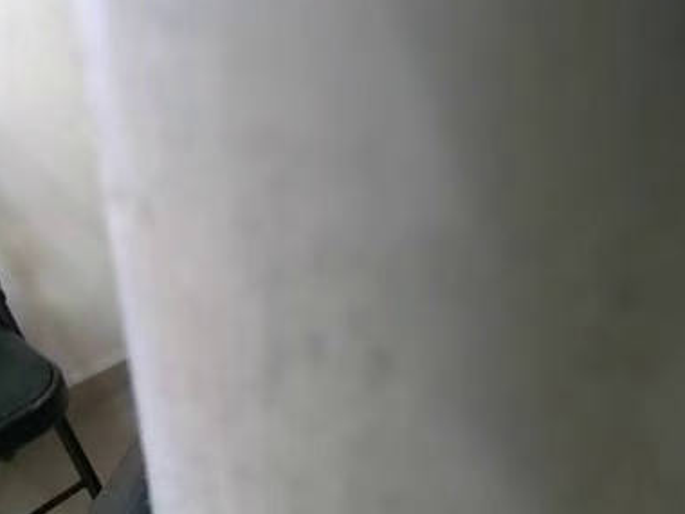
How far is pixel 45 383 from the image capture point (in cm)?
84.7

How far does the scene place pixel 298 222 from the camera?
0.103m

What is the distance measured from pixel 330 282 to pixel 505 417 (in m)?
0.030

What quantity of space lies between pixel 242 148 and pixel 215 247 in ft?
0.051

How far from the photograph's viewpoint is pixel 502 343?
0.320 ft

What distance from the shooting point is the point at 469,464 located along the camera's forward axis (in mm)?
99

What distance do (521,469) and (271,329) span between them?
0.040m

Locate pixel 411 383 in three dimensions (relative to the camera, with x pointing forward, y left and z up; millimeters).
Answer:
(100, -10, -17)

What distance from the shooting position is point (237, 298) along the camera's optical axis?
0.353 feet

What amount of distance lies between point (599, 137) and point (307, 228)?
4.1 cm

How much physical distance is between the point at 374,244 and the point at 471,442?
3.0cm

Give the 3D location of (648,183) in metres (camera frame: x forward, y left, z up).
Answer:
(0.097, -0.040, 0.010)

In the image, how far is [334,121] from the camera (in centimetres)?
10.2

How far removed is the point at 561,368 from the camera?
0.319 feet

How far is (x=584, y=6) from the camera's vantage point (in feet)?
0.313

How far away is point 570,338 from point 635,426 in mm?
15

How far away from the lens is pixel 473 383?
0.322 feet

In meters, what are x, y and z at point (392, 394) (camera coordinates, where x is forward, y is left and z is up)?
(0.100, -0.007, -0.019)
